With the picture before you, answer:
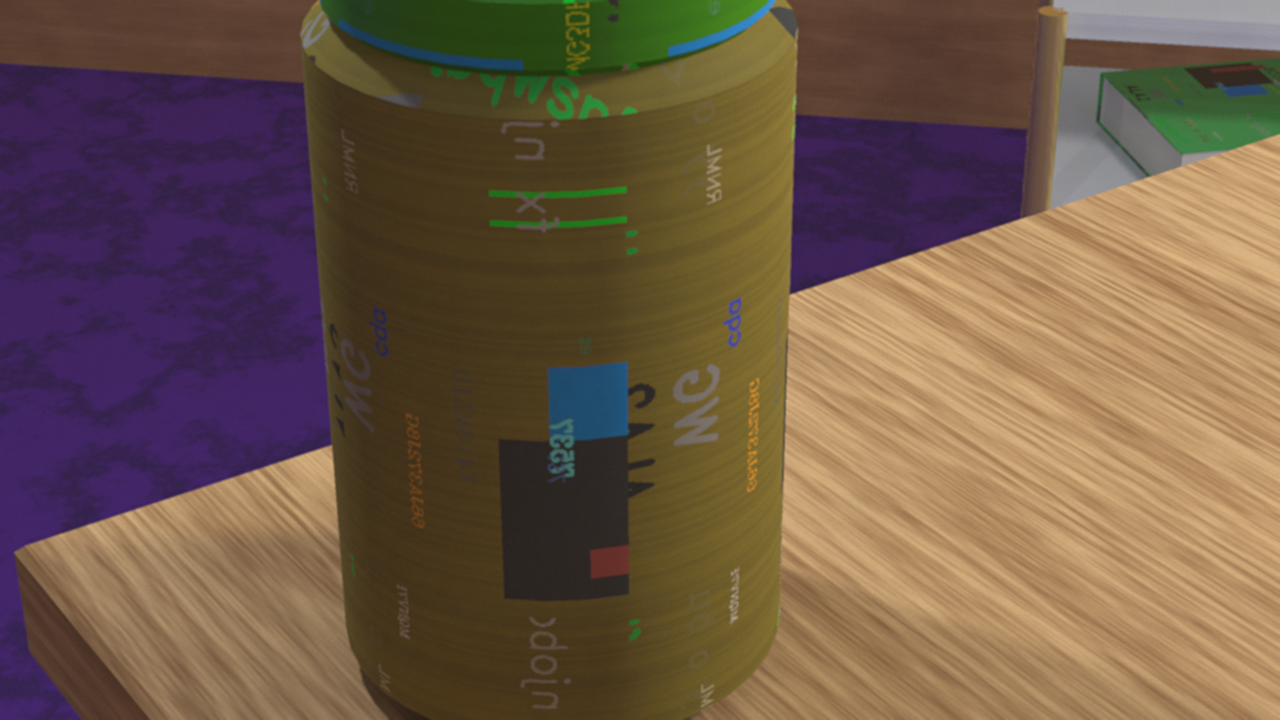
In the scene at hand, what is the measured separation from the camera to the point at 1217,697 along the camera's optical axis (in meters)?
0.454

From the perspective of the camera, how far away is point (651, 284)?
39.1cm

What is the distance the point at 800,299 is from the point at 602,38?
0.235m

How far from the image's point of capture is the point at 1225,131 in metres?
1.482

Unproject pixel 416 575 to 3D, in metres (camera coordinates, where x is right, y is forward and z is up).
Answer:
(-0.040, 0.424, -0.039)

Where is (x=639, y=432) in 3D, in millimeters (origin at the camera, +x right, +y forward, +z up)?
(0, 404, -12)

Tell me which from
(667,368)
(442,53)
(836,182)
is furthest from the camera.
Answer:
(836,182)

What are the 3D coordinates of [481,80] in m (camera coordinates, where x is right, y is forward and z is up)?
(-0.025, 0.376, 0.044)

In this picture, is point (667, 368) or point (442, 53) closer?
point (442, 53)

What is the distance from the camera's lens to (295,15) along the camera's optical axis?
3.049 metres

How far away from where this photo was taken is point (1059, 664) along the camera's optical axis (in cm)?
46.3

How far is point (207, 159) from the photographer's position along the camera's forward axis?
287.8cm

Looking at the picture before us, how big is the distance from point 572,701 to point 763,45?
0.124 m

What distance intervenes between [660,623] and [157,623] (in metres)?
0.113

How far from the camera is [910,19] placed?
290.9 cm

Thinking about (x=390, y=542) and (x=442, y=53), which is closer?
(x=442, y=53)

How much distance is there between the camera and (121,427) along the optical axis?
231.6 centimetres

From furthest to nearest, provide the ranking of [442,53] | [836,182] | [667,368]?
[836,182] > [667,368] > [442,53]

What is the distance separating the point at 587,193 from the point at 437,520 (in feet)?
0.232

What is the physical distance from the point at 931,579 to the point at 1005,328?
0.114 m

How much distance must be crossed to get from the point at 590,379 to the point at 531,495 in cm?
2.5

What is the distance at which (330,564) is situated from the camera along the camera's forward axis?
49.5 centimetres

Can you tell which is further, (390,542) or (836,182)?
(836,182)
